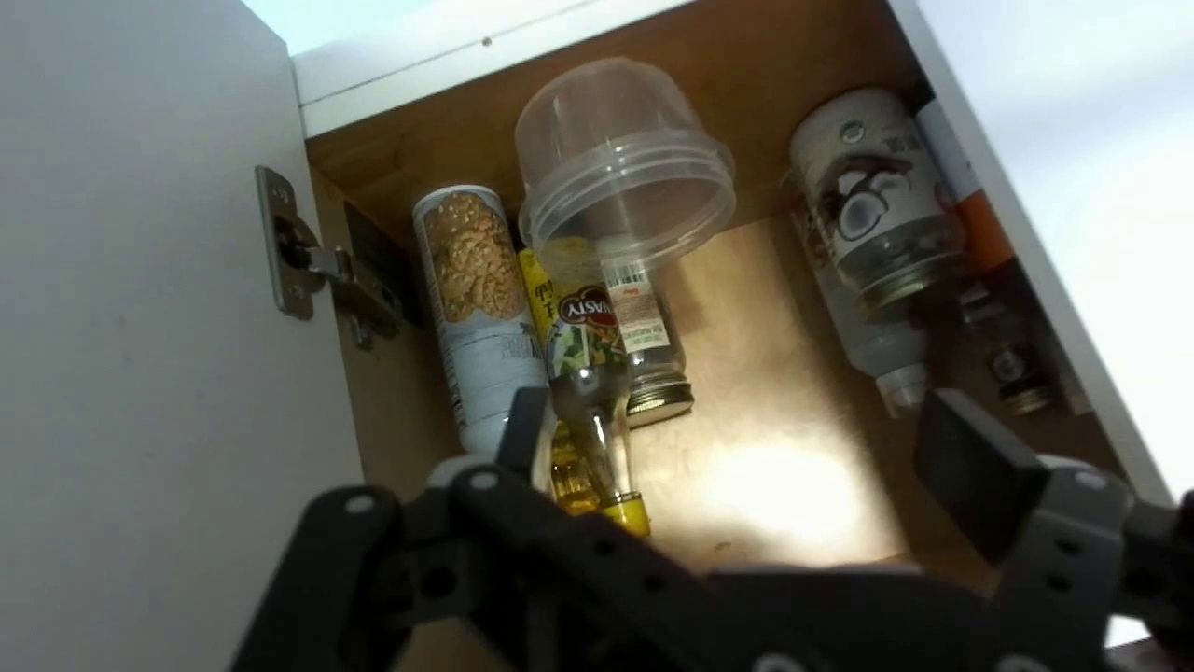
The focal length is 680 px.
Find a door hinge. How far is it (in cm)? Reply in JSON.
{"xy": [298, 253], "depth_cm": 29.1}
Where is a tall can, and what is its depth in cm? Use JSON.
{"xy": [476, 290], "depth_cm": 39.2}
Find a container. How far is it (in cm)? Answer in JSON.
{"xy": [619, 160], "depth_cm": 31.4}
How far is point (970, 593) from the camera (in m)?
0.093
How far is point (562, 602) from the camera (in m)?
0.092
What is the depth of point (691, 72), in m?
0.373
